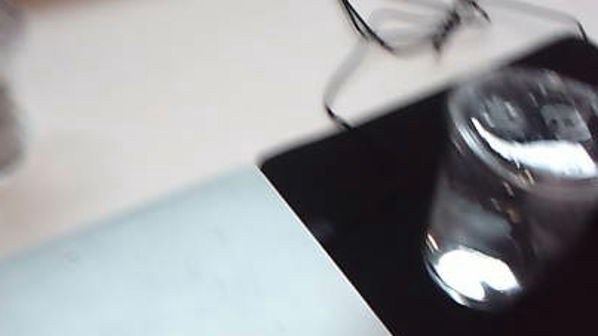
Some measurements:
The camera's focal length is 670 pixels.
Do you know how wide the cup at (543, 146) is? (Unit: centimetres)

13.8 cm.

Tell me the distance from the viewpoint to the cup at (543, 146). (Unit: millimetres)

339 mm.

